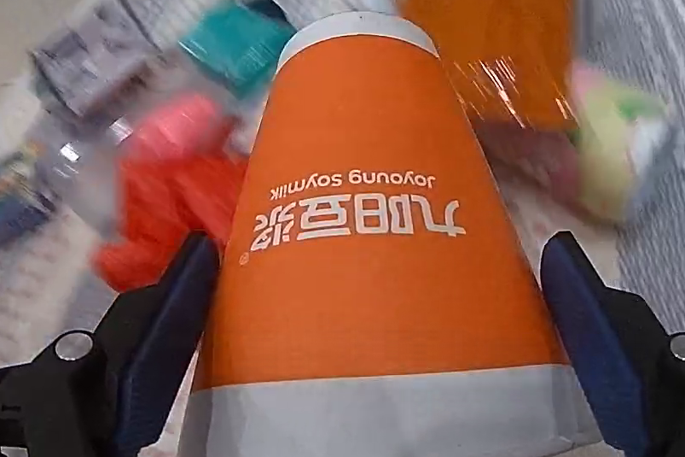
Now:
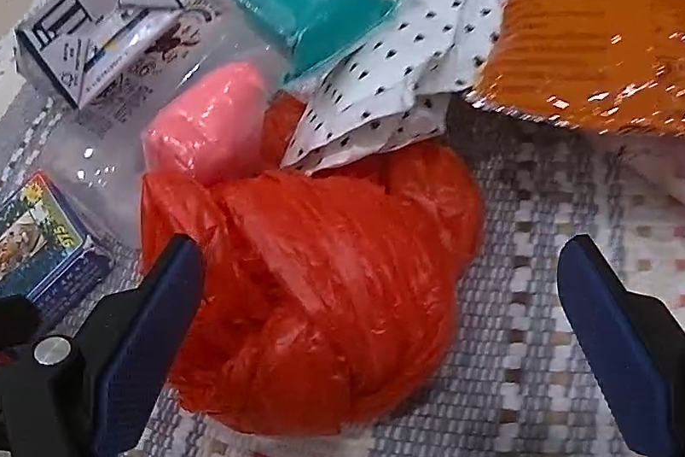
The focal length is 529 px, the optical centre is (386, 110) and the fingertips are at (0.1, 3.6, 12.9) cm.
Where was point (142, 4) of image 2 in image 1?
[126, 43]
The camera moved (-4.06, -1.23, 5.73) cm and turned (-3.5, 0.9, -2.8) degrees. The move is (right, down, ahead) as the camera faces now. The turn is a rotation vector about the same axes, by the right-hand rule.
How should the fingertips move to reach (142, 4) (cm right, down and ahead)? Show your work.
In image 1: (126, 43)
Lens distortion: too large to triangulate
Depth by eye ≈ 17.1 cm
Right of the camera ≈ -8.7 cm
Down from the camera ≈ -3.7 cm
From the fingertips = (right, down, depth) − fingertips = (-8.7, -3.7, 17.1) − (0.1, 3.6, 12.9) = (-8.8, -7.3, 4.2) cm
Between the fingers? no
